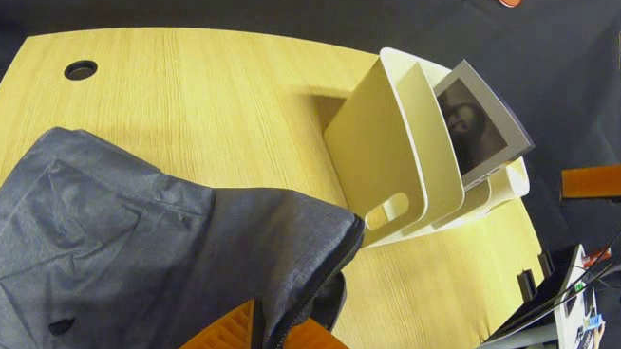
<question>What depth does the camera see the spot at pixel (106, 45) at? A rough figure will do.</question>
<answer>I'd say 0.40 m.</answer>
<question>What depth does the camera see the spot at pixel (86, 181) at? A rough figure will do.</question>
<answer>I'd say 0.26 m.</answer>
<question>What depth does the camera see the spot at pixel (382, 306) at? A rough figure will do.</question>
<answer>I'd say 0.38 m.</answer>
